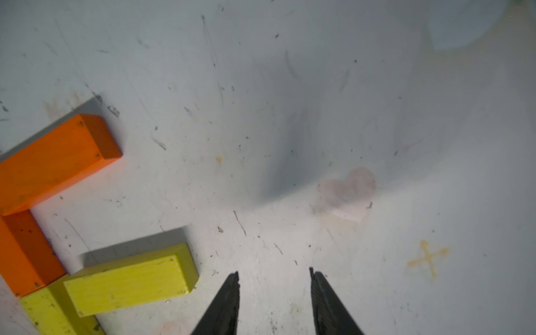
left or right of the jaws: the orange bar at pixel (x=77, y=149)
Confirmed: left.
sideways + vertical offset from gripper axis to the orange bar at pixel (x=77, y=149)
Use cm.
The in-plane displacement from the gripper axis to the orange bar at pixel (x=77, y=149) amounts to 12.2 cm left and 4.8 cm up.
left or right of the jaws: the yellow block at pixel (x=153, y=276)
Confirmed: left.
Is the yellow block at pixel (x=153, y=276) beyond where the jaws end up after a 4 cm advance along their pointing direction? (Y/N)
N
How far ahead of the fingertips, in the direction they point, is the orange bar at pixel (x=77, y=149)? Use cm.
Something like 4.8 cm.
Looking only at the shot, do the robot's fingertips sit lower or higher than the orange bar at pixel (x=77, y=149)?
The robot's fingertips are lower in the shot.
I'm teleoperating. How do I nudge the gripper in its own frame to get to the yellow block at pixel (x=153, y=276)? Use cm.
Move 7.9 cm left, 2.6 cm down and 2.1 cm forward.
